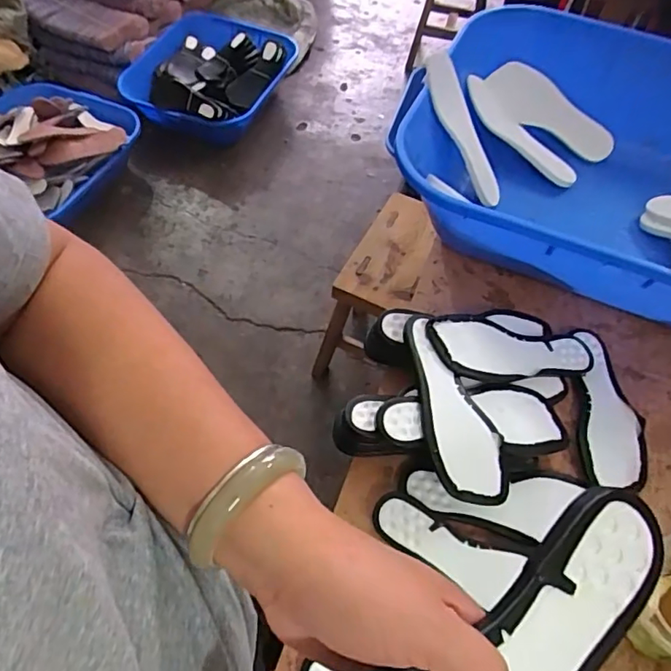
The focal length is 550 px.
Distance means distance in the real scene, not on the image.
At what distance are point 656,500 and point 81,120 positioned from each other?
1.93 metres

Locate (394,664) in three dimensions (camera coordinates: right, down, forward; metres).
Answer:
(0.023, 0.128, 0.213)

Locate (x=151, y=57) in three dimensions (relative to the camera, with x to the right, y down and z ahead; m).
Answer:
(-0.697, -1.050, 2.073)

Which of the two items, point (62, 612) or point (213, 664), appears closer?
point (62, 612)

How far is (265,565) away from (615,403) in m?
0.60

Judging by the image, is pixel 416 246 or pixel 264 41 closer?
pixel 416 246

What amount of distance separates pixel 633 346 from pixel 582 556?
60.7cm

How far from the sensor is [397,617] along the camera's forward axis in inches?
8.31

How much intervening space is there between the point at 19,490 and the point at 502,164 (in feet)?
3.08

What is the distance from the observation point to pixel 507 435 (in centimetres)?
62.1

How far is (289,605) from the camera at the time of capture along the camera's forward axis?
23.3cm

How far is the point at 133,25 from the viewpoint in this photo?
2.07 metres

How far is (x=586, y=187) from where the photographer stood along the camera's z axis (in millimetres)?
939

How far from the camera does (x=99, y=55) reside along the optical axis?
202.3 centimetres

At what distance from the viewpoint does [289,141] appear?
208.0 centimetres

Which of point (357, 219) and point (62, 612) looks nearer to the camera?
point (62, 612)

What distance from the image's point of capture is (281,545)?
23.1 cm

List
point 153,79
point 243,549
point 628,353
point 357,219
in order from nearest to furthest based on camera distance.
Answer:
point 243,549
point 628,353
point 357,219
point 153,79

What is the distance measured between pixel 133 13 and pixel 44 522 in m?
2.42

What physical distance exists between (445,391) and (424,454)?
0.260ft

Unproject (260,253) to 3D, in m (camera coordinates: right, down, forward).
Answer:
(-0.240, -0.263, 1.758)

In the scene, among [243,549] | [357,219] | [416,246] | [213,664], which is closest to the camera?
[243,549]

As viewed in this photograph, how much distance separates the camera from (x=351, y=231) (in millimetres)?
1766
